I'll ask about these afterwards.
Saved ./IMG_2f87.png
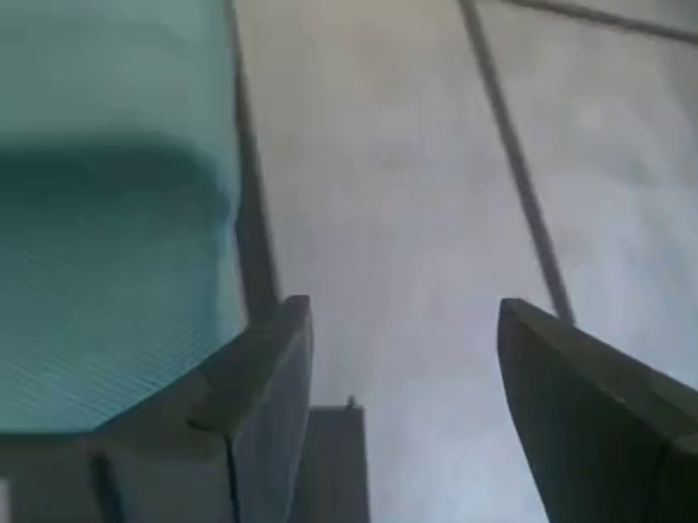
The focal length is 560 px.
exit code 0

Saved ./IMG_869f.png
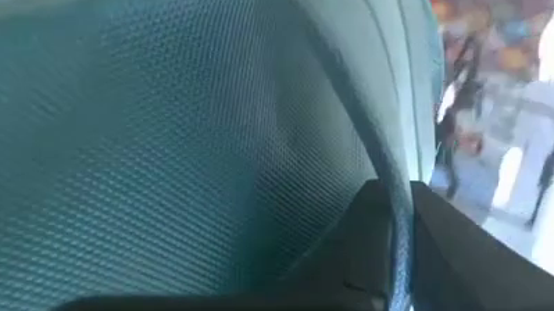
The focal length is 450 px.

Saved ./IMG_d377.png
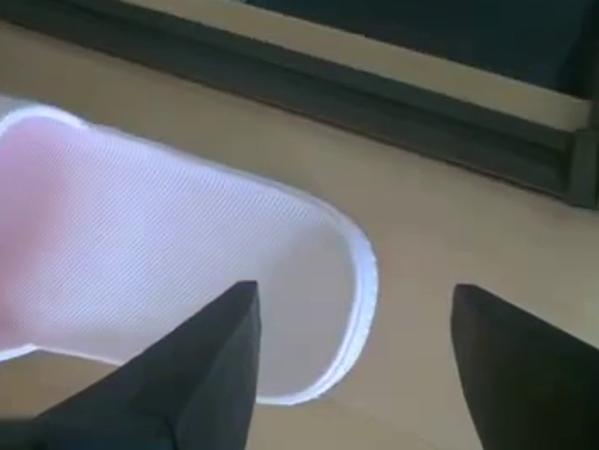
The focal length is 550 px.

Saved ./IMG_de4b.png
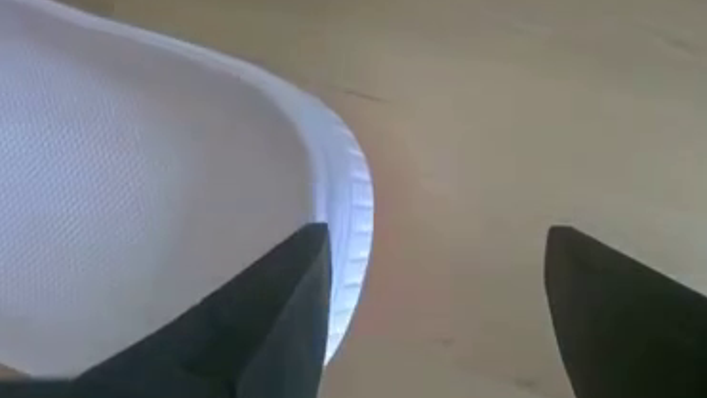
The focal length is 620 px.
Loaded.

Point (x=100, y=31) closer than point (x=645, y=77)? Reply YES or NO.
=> NO
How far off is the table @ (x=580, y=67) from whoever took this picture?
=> approx. 0.13 m
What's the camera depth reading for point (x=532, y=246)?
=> approx. 0.13 m
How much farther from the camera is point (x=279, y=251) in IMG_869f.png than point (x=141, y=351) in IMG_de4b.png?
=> 0.04 m
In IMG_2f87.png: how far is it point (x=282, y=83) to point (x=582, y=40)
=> approx. 1.50 m
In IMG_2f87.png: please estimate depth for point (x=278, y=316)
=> approx. 0.10 m
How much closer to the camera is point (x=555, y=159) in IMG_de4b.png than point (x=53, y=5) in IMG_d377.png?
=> 0.10 m
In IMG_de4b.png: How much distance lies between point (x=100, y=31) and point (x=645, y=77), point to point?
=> approx. 0.12 m
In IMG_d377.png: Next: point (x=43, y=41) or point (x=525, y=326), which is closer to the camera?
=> point (x=525, y=326)
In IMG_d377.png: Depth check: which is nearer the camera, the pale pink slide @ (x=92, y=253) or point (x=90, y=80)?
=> the pale pink slide @ (x=92, y=253)
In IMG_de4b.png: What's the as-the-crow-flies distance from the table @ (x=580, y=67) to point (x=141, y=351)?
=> approx. 0.11 m
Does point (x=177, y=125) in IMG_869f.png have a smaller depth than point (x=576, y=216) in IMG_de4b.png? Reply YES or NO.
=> YES
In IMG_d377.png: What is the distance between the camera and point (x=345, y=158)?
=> approx. 0.21 m
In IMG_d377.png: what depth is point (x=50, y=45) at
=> approx. 0.25 m
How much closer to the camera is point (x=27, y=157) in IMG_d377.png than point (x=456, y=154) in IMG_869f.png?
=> 3.25 m
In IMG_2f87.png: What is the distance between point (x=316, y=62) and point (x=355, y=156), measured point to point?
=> approx. 0.32 m
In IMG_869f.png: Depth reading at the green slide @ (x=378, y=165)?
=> approx. 0.09 m
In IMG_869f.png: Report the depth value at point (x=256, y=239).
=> approx. 0.10 m
